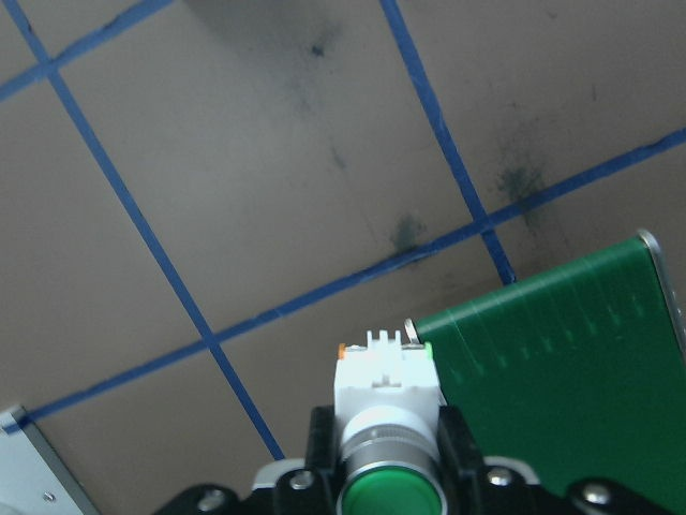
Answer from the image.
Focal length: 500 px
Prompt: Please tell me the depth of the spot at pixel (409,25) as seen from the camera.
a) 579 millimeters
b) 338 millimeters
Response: b

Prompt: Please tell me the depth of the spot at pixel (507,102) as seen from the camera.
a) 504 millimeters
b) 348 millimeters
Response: b

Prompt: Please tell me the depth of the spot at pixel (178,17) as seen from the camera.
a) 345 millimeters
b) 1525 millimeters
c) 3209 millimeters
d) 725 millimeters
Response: a

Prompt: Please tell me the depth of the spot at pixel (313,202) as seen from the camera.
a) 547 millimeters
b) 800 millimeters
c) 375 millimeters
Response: c

